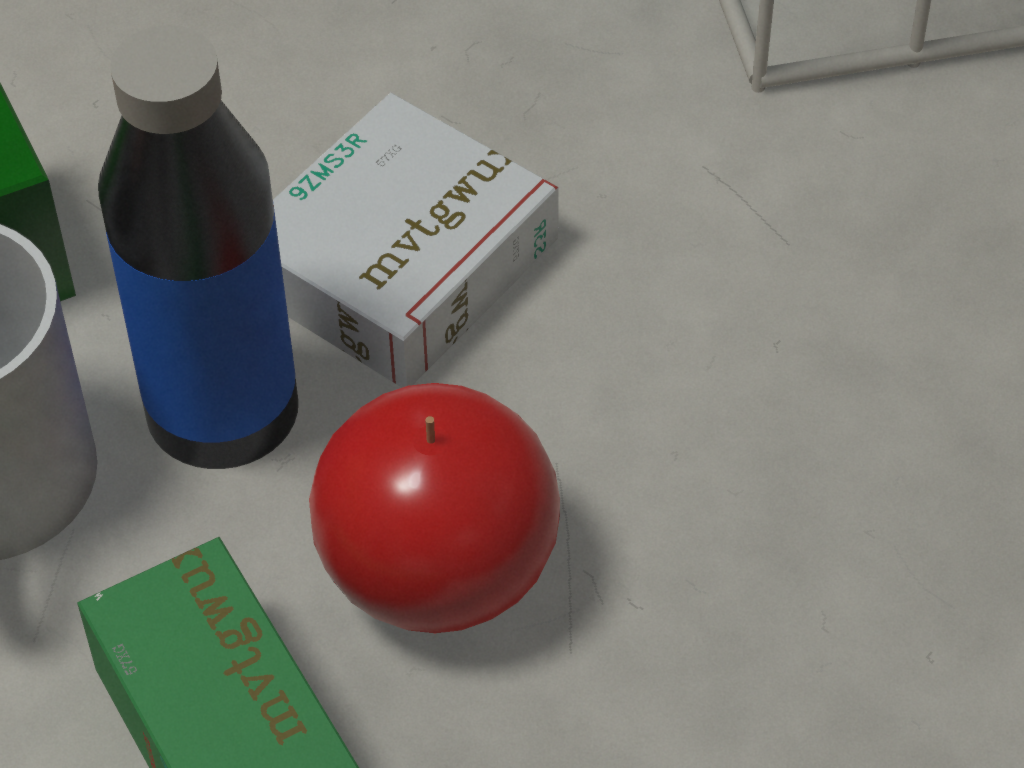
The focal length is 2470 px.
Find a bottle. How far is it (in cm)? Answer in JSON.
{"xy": [196, 256], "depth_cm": 72.3}
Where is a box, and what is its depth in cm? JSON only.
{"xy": [407, 237], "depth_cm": 83.0}
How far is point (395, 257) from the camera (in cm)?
82.5
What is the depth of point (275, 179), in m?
0.885
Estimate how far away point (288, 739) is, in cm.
70.1
